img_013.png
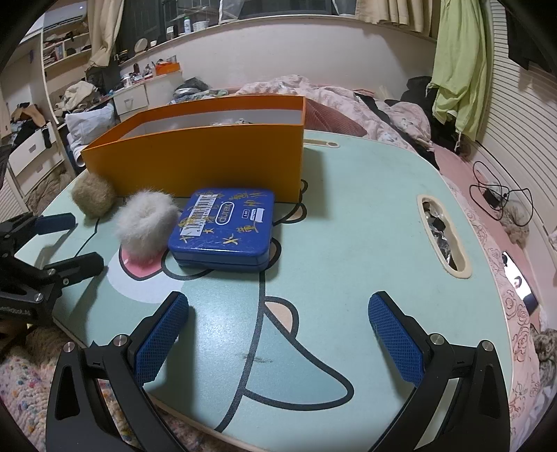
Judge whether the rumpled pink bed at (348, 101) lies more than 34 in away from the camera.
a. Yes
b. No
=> b
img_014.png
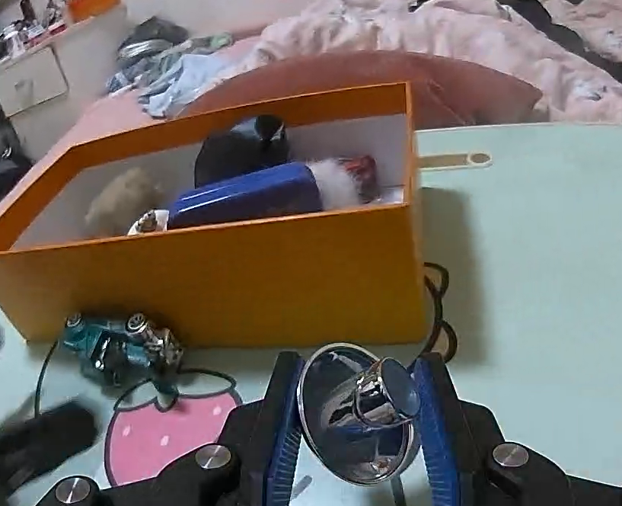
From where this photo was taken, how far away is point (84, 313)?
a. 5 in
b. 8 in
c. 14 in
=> b
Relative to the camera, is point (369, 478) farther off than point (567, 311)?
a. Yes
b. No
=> b
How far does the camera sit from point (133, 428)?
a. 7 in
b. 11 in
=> a
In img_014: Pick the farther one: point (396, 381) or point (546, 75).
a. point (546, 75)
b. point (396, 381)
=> a
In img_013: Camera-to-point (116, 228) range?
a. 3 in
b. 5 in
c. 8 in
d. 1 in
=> b
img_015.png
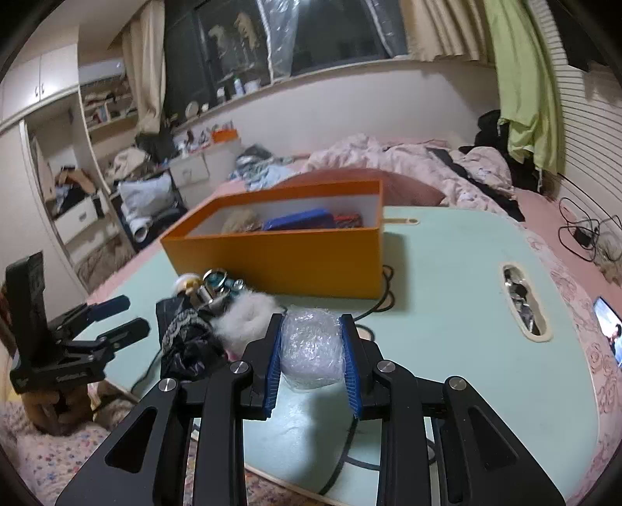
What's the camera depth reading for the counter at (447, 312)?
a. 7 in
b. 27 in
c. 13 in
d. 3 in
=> a
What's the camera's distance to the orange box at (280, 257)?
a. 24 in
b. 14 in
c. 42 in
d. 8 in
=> d
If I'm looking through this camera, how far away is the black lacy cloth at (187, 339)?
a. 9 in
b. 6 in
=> b
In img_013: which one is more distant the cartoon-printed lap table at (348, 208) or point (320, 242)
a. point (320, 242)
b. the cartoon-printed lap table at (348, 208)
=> b
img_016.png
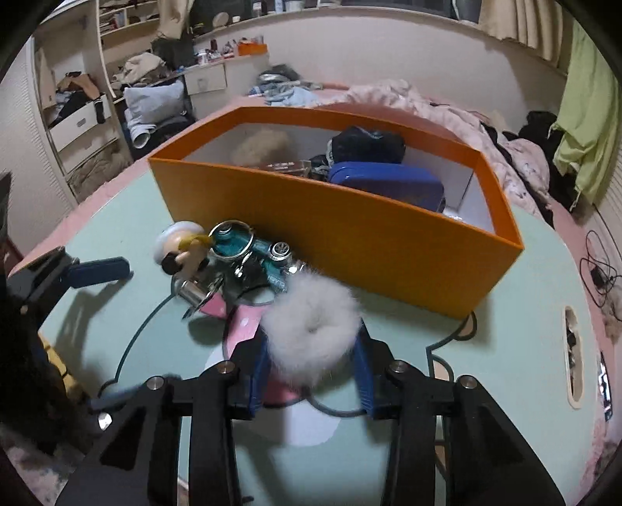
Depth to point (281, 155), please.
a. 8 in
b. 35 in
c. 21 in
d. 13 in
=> a
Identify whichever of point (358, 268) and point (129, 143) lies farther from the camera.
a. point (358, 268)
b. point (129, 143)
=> b
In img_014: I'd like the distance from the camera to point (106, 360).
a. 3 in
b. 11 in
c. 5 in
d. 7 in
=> d
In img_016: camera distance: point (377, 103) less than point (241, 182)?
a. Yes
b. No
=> b
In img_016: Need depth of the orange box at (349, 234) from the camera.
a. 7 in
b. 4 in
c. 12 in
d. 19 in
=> b
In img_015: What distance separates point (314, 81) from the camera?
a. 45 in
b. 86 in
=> a
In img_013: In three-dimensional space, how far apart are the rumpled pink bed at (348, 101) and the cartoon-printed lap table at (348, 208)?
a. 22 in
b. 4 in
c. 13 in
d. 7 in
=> a
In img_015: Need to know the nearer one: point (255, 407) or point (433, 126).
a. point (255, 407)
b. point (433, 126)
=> a
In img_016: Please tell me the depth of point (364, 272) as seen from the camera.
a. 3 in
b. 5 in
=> b
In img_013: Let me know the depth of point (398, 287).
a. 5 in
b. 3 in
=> a
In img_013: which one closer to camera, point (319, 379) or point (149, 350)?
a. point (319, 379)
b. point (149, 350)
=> b
